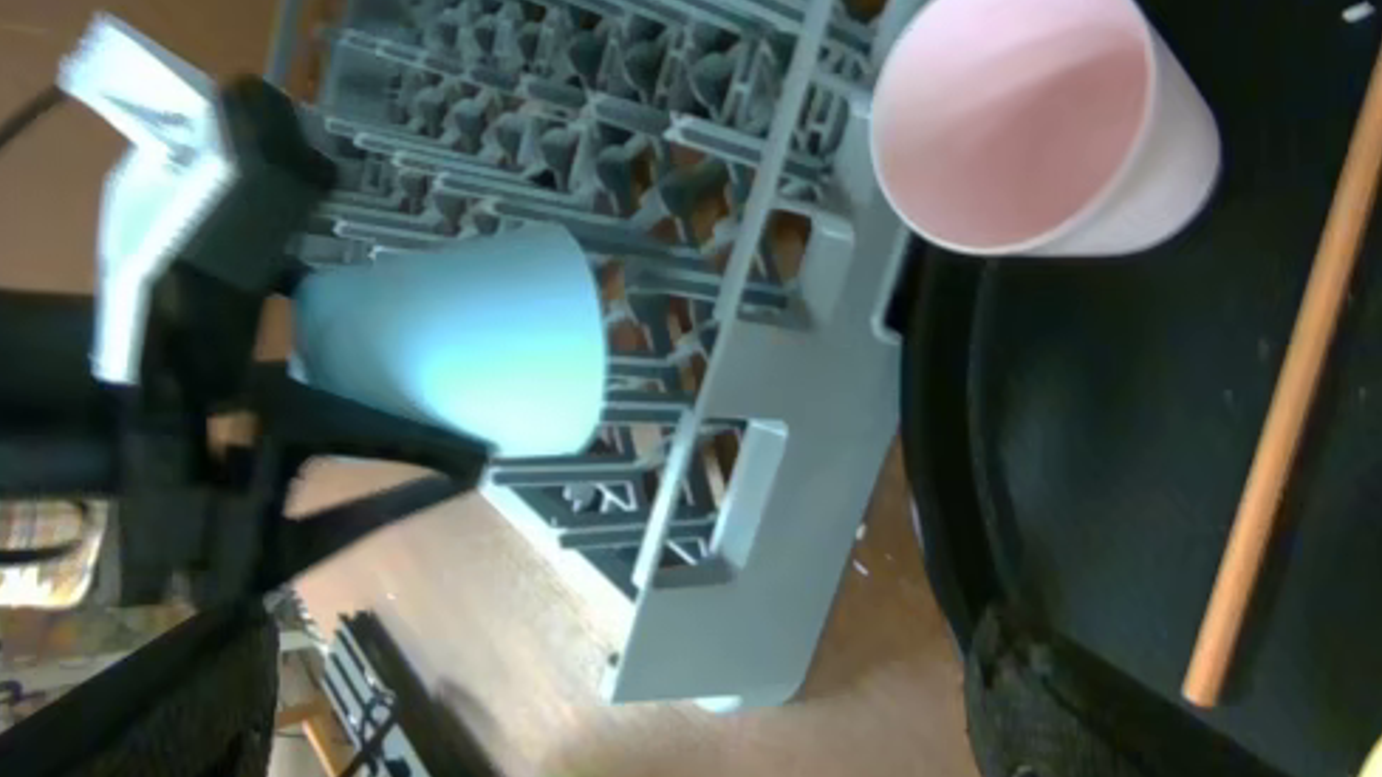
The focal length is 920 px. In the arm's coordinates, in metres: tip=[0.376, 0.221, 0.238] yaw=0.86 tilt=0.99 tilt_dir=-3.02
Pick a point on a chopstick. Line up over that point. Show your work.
Chopstick: at (1355, 193)
Where the gripper would land: (1273, 534)
Offset right in the picture ~ 0.028 m
Offset up in the picture ~ 0.090 m
Picture right, in the arm's axes = (cos(yaw), sin(yaw)) = (cos(0.86), sin(0.86)) = (0.652, 0.758)
Picture up, in the arm's axes = (-sin(yaw), cos(yaw)) = (-0.758, 0.652)
Move = offset right * picture right + offset up * picture up = 0.028 * (0.652, 0.758) + 0.090 * (-0.758, 0.652) = (-0.050, 0.080) m
Goal = tip + move = (0.376, 0.221) + (-0.050, 0.080) = (0.326, 0.301) m
Distance to move = sqrt((-0.050)**2 + 0.080**2) = 0.094 m
Lined up before the move (within 0.02 m)? 0.094 >= 0.02, so no
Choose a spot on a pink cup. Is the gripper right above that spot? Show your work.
Pink cup: at (1041, 125)
Where the gripper would land: (1273, 534)
Offset right in the picture ~ -0.033 m
Offset up in the picture ~ 0.113 m
Picture right, in the arm's axes = (cos(yaw), sin(yaw)) = (cos(0.86), sin(0.86)) = (0.652, 0.758)
Picture up, in the arm's axes = (-sin(yaw), cos(yaw)) = (-0.758, 0.652)
Move = offset right * picture right + offset up * picture up = -0.033 * (0.652, 0.758) + 0.113 * (-0.758, 0.652) = (-0.107, 0.049) m
Goal = tip + move = (0.376, 0.221) + (-0.107, 0.049) = (0.269, 0.270) m
Distance to move = sqrt((-0.107)**2 + 0.049**2) = 0.118 m
Lined up (within 0.02 m)? 0.118 >= 0.02, so no
